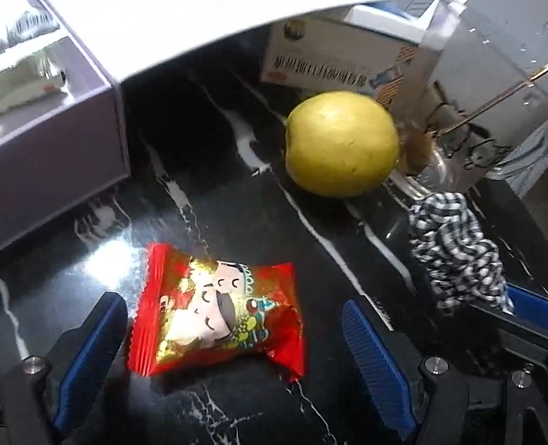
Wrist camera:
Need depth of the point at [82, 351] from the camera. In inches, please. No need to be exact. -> 3 in
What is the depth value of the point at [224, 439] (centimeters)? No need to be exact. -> 11 cm
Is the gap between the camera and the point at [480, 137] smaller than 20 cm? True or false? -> true
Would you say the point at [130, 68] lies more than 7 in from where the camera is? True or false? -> false
